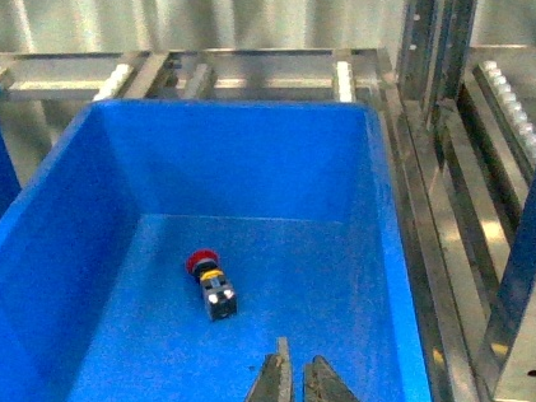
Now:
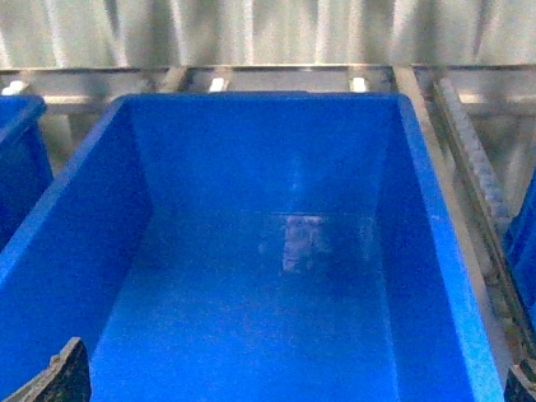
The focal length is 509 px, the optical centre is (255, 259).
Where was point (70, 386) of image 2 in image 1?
on the gripper
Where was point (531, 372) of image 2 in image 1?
on the gripper
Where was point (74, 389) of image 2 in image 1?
on the gripper
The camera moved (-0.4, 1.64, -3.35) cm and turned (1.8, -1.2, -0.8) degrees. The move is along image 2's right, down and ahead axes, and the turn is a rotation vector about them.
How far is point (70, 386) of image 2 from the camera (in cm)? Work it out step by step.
In image 1: it moves with the camera, so can't triangulate
Depth by eye ≈ 9.0 cm
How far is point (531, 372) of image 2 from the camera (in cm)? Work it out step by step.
In image 1: it moves with the camera, so can't triangulate
Depth by eye ≈ 8.9 cm
